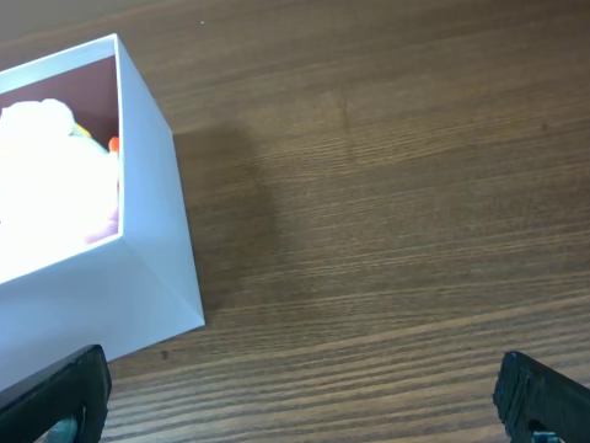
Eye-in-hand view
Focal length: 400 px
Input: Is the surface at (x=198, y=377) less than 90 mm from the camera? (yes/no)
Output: no
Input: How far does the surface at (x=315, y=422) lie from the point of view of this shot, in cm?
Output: 19.1 cm
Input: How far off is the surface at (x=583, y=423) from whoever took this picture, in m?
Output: 0.066 m
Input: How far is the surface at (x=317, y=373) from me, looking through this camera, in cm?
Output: 20.5 cm
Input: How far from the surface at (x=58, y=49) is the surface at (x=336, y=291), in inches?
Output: 19.3 in
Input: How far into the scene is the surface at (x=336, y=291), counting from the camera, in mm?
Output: 230 mm
